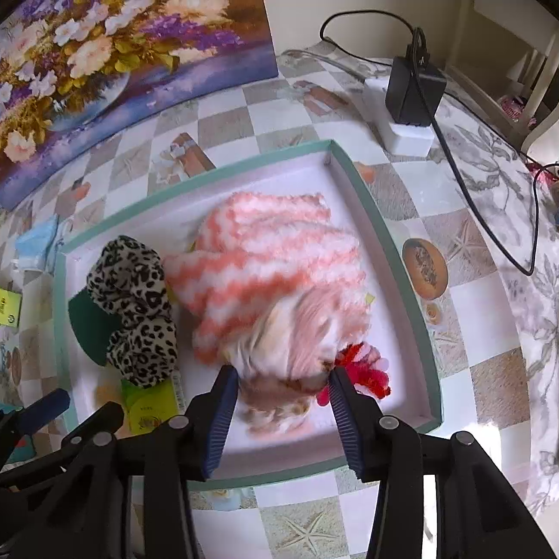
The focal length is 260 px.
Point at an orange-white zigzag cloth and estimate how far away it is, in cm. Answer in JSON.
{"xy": [224, 268], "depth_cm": 13.9}
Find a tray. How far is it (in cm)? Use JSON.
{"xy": [164, 220], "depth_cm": 22.2}
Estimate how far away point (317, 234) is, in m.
0.17
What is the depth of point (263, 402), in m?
0.13
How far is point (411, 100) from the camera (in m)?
0.16
